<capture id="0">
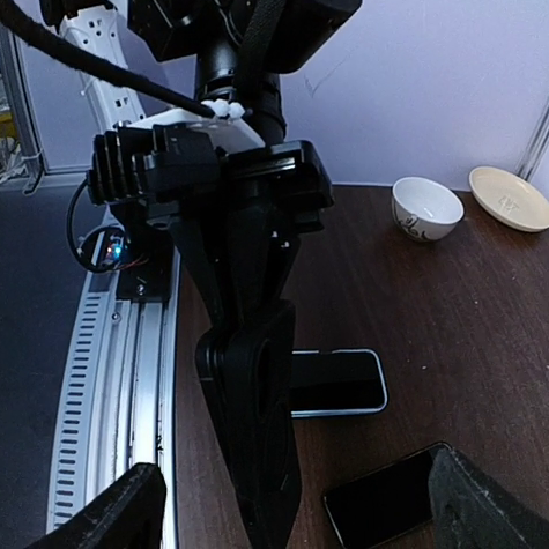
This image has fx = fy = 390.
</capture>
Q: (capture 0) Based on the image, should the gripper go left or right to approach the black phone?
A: right
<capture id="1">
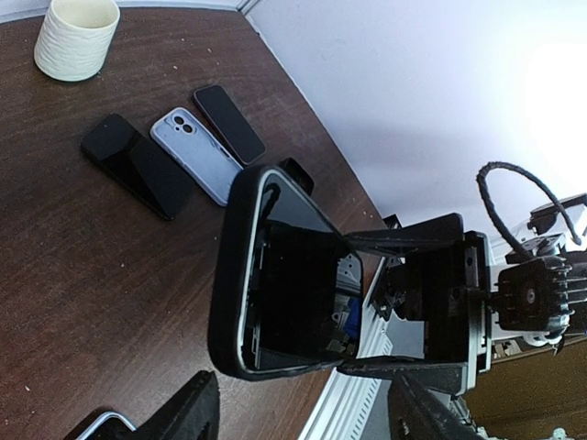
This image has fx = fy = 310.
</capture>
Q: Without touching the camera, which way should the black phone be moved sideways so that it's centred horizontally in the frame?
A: right
